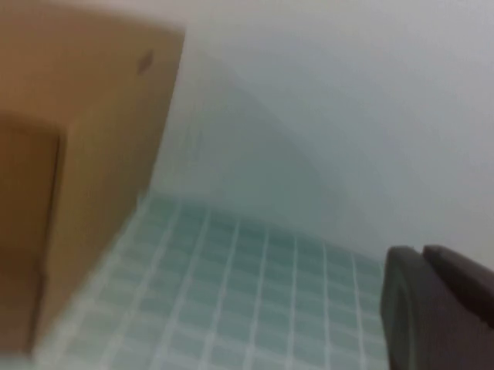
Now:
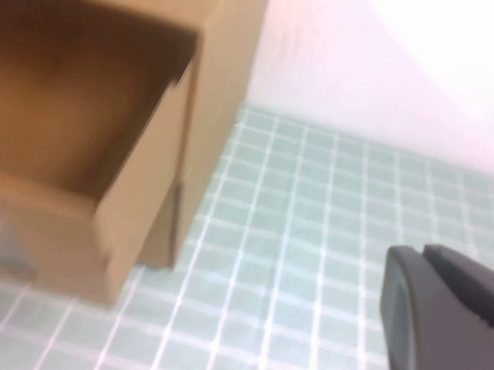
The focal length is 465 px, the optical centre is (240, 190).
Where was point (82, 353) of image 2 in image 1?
out of view
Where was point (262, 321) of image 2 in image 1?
out of view
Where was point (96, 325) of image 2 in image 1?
out of view
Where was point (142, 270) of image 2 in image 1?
out of view
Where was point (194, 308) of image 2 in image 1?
out of view
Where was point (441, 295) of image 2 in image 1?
on the gripper
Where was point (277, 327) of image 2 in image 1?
out of view
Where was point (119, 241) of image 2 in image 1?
out of view
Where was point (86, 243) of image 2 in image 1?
out of view
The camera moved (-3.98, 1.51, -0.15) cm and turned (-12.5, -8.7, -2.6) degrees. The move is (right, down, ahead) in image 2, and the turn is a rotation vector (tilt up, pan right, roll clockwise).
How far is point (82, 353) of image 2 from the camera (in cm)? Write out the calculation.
Same point in image 1: out of view, so can't triangulate
Estimated depth ≈ 41.9 cm
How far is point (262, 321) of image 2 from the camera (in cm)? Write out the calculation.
Same point in image 1: out of view, so can't triangulate
Estimated depth ≈ 47.2 cm
